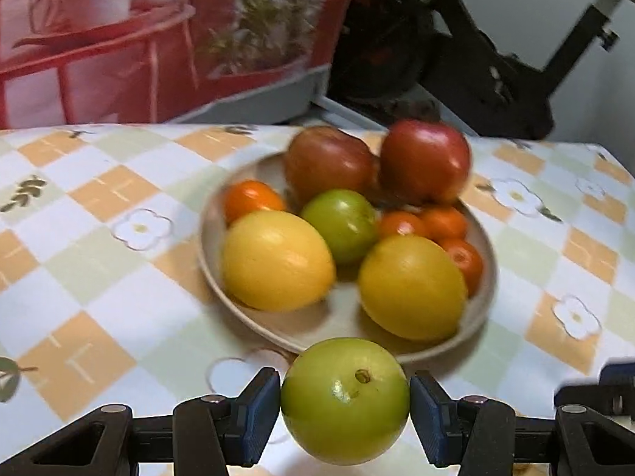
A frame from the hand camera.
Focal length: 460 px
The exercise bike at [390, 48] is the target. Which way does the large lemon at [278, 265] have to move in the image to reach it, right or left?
Right
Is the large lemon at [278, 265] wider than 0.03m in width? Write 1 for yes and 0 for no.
1
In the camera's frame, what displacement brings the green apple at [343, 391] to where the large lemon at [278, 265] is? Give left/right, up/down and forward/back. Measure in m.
Left by 0.033m; up by 0.041m; forward by 0.092m
